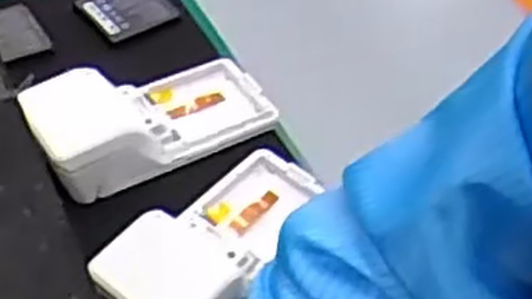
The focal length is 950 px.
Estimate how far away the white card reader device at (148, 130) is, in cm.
72.7
